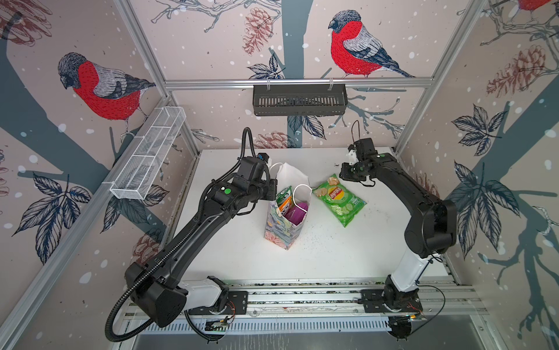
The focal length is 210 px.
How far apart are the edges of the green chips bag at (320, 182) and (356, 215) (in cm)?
21.5
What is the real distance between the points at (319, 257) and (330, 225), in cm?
14.9
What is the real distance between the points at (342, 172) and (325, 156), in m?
0.42
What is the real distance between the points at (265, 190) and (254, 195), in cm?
6.0
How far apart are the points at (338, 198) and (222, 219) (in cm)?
61.4
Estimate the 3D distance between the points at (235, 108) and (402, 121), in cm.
88.2
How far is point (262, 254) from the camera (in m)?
0.89
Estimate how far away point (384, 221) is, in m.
0.95
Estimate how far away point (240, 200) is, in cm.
50.7
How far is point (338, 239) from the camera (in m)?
0.90
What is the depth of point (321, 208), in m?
0.99
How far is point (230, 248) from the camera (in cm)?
87.4
